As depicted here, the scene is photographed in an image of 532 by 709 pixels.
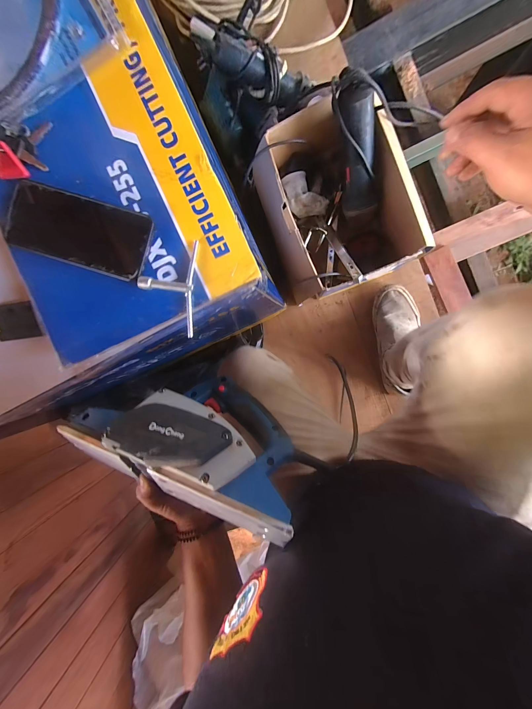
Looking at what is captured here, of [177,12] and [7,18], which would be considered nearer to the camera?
[7,18]

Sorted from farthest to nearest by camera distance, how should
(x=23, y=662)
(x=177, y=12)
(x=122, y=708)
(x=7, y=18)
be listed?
(x=177, y=12) → (x=122, y=708) → (x=23, y=662) → (x=7, y=18)

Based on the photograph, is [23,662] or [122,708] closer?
[23,662]

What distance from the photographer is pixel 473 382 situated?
10.81 inches

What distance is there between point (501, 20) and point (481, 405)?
1187 mm

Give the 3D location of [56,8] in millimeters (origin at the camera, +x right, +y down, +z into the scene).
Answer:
(-232, -384, 292)

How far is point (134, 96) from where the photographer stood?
29.9cm

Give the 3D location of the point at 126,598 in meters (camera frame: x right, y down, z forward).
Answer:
(-0.342, 0.601, 0.648)

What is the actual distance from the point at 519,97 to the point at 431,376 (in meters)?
0.265

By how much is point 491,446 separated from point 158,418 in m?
0.353

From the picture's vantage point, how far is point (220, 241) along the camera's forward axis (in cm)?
30.3

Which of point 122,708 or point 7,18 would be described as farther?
point 122,708

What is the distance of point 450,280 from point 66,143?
0.786 metres

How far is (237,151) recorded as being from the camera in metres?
0.665

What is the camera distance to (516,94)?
0.704 ft

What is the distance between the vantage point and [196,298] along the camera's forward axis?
0.308 metres

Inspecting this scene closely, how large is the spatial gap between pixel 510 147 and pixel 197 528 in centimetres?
52.2

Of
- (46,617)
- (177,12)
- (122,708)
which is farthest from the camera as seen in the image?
(177,12)

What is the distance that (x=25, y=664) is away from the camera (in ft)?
1.476

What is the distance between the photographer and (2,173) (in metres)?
0.297

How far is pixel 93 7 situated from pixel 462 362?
1.833 ft

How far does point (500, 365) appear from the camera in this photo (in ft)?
0.832

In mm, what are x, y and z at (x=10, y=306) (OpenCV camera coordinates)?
(-324, -61, 335)
